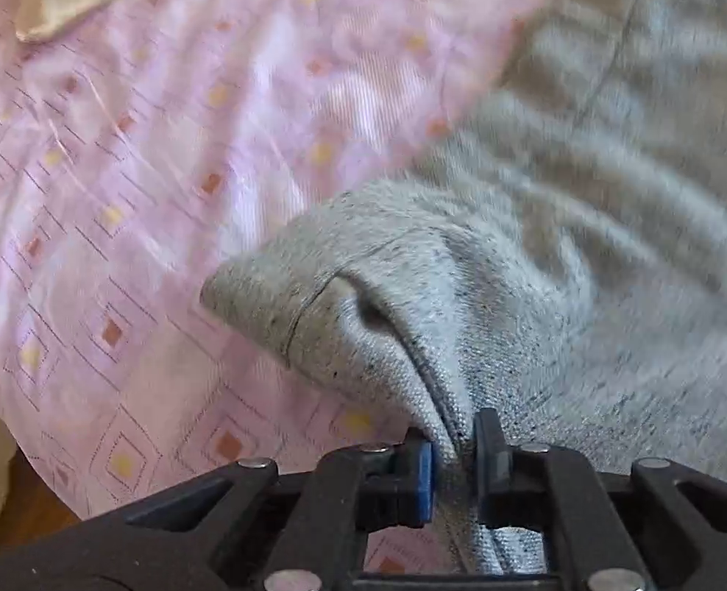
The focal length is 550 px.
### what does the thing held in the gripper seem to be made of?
soft woven or knit fabric

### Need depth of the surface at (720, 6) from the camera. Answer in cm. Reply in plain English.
From the viewpoint of this photo, the surface at (720, 6) is 25.4 cm away.

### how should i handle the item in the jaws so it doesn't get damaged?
hold it firmly, lift gently, don't yank

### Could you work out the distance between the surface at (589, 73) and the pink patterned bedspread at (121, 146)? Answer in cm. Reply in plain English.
A straight line from the surface at (589, 73) to the pink patterned bedspread at (121, 146) would be 26.4 cm long.

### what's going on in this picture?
a black gripper is pinching a piece of speckled grey cloth, maybe a garment, over a shiny pink cover with a diamond pattern.

